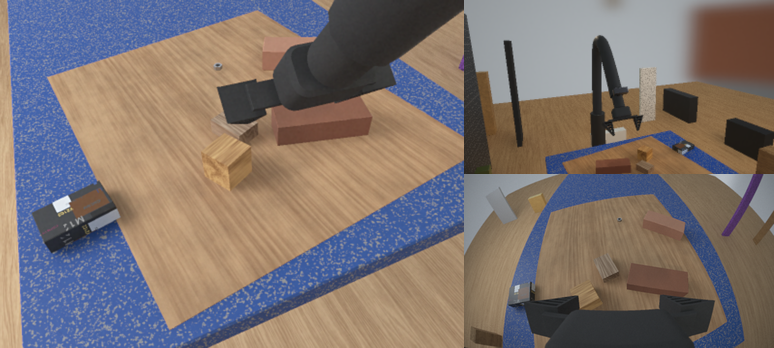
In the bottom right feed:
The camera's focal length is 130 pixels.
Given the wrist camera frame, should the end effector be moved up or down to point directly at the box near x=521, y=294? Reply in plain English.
Looks like down.
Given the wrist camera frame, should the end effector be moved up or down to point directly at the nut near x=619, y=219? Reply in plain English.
Looks like up.
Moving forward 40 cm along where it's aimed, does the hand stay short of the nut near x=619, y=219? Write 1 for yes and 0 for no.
0
